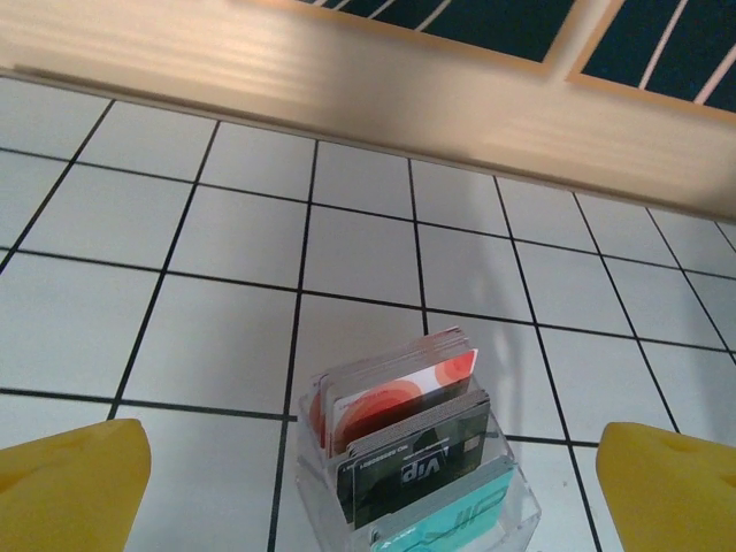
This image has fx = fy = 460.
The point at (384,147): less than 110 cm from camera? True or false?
True
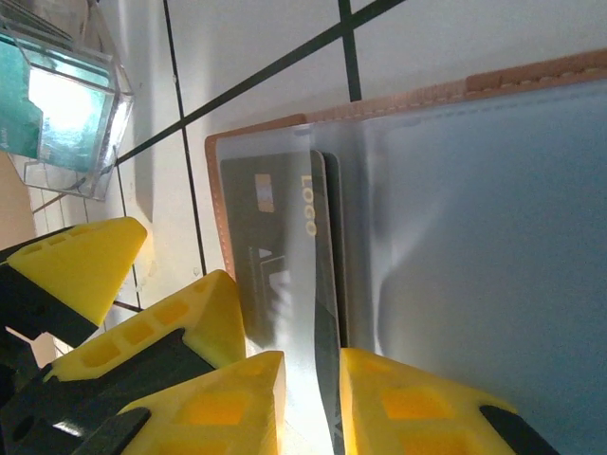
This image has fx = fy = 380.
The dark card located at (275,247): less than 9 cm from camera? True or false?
False
